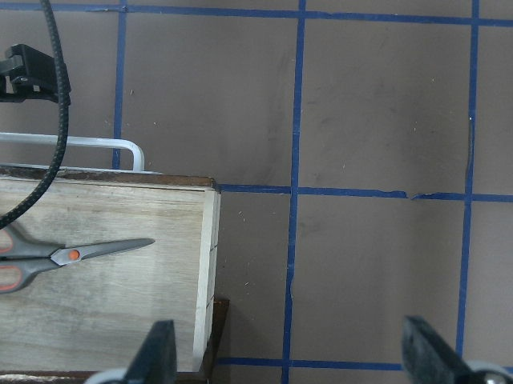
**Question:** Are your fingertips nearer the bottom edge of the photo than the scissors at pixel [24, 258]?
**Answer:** Yes.

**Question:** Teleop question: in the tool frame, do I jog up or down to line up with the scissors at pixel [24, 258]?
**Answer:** Down.

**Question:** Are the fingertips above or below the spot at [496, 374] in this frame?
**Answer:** Above.

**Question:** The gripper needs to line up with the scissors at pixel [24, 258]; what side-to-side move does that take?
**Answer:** 9.9 in to the left.

